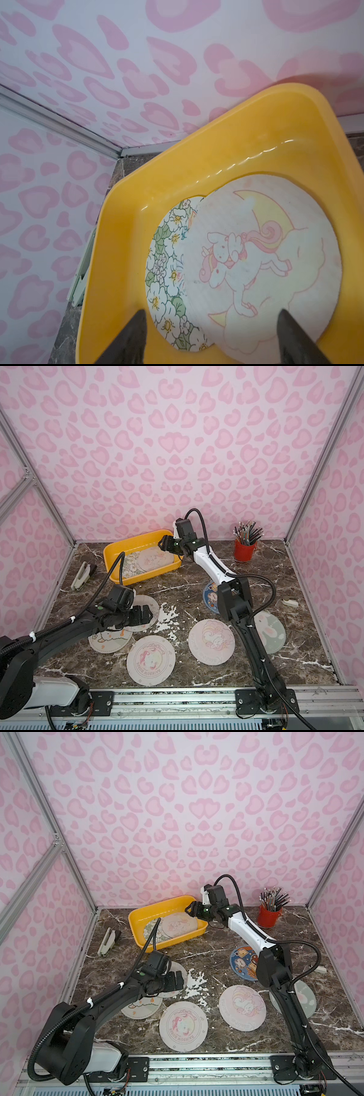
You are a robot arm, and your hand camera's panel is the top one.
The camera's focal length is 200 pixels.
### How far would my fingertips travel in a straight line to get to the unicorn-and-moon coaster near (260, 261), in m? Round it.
0.13

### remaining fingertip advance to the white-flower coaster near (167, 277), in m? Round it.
0.14

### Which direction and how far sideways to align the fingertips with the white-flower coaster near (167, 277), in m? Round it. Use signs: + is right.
-0.06

